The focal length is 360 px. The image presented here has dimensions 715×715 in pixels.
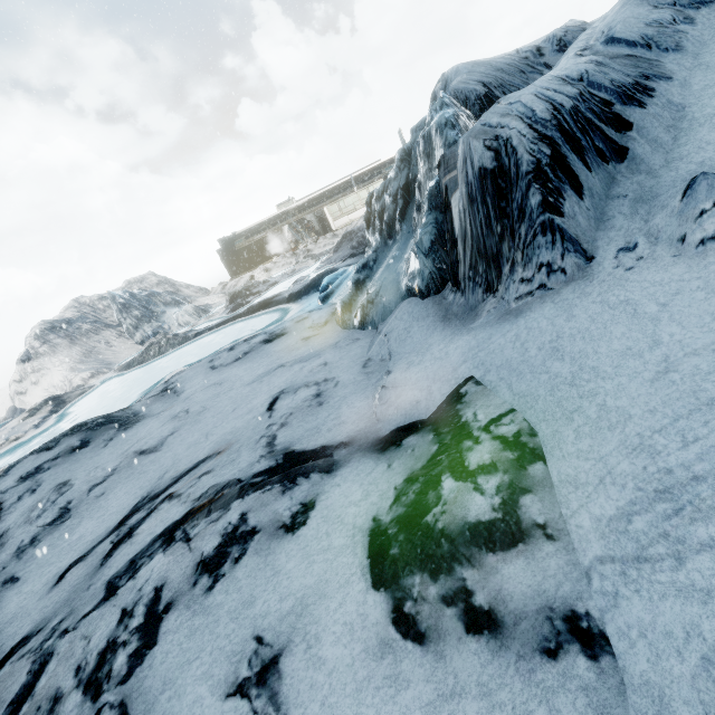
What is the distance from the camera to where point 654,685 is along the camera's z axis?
1863mm

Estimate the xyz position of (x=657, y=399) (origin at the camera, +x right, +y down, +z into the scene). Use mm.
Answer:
(2381, 333, 2838)

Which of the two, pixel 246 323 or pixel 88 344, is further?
pixel 88 344

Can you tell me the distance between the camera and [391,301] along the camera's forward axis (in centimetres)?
898

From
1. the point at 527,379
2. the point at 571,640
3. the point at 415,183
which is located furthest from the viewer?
the point at 415,183

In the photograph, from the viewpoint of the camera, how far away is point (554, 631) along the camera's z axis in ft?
7.34

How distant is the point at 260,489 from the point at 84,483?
6.39m

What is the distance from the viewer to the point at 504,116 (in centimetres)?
515

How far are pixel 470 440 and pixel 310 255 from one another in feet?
115

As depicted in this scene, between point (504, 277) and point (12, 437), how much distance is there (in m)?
24.1

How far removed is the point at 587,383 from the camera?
3.35 meters

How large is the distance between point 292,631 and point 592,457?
2.86 meters

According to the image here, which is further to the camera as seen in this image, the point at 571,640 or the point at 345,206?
the point at 345,206

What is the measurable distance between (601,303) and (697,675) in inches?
123

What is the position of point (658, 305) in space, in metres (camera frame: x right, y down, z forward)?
(2.85, -0.49, 3.38)

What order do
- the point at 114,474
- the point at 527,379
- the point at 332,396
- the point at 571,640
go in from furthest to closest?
1. the point at 114,474
2. the point at 332,396
3. the point at 527,379
4. the point at 571,640

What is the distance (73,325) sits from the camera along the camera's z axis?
1179 inches

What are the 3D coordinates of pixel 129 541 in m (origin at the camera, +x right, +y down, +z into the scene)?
(-3.29, 2.65, 5.15)

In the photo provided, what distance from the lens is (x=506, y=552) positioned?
2705 millimetres

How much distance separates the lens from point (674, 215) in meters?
3.73

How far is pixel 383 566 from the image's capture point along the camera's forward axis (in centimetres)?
308

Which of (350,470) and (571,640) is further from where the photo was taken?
(350,470)

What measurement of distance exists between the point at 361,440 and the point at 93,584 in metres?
3.96
